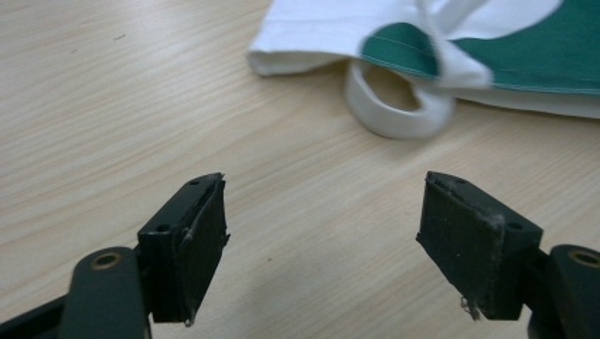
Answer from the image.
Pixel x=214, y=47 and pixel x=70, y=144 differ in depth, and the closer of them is pixel x=70, y=144.
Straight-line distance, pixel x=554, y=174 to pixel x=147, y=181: 19.9 cm.
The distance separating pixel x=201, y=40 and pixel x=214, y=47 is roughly 1.3 cm.
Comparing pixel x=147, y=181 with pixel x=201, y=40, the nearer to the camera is pixel x=147, y=181.
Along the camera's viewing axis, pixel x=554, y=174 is 14.5 cm out.
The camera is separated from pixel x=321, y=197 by 14.7 cm.
